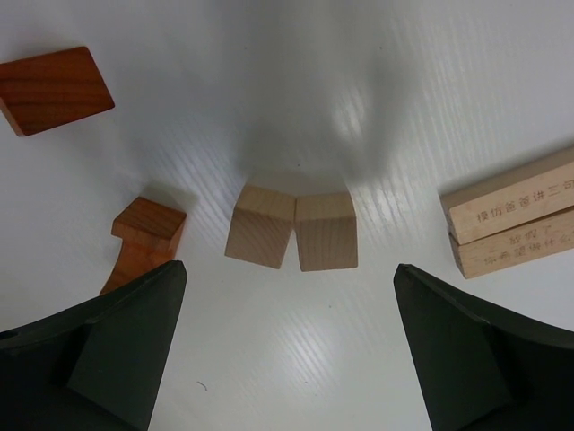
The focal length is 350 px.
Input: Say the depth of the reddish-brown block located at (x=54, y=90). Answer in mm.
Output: 159
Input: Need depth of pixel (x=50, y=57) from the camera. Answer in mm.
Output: 156
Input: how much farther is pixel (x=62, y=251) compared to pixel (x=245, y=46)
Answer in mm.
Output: 57
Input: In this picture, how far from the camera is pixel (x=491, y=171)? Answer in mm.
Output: 185
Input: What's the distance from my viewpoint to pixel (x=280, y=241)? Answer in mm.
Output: 175
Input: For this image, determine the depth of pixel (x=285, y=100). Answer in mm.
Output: 172
